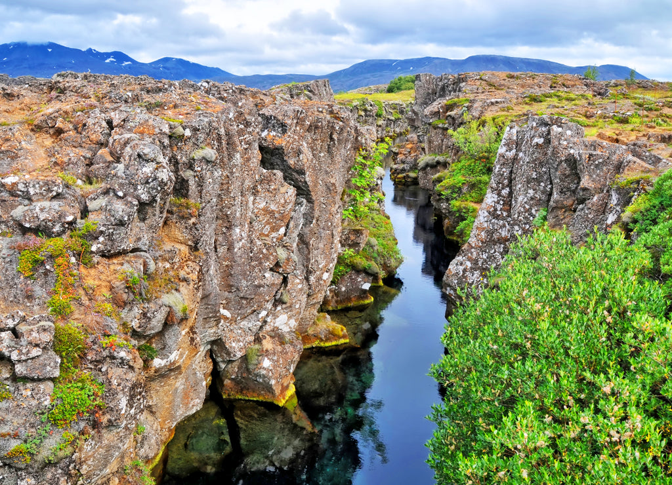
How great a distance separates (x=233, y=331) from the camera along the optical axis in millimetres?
26172

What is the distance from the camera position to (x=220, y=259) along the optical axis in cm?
2375

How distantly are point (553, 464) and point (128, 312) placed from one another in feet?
47.2

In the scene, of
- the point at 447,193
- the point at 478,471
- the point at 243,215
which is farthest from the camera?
the point at 447,193

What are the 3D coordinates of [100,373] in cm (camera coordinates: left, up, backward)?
(778, -432, -1459)

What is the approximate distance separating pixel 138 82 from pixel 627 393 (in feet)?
92.4

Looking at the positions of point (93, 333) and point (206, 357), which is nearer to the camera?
point (93, 333)

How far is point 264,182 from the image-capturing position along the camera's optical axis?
25297 millimetres

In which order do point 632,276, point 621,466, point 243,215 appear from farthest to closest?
point 243,215
point 632,276
point 621,466

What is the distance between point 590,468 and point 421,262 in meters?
44.8

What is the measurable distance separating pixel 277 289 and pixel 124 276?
12.4m

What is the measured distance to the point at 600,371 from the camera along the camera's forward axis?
38.2 feet

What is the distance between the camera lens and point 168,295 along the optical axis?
18562mm

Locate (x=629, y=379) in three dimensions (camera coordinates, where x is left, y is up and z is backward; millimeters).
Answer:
(-7308, -3429, -11039)

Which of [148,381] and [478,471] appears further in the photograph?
[148,381]

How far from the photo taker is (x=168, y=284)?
18.8 metres

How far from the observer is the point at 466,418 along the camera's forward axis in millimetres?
15586

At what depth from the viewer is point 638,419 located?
977 centimetres

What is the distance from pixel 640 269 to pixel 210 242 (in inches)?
722

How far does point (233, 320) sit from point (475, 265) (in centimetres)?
1848

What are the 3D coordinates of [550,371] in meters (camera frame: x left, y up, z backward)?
(-5.96, -3.58, -12.28)

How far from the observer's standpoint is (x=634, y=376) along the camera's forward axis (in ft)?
36.3

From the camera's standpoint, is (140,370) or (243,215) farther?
(243,215)
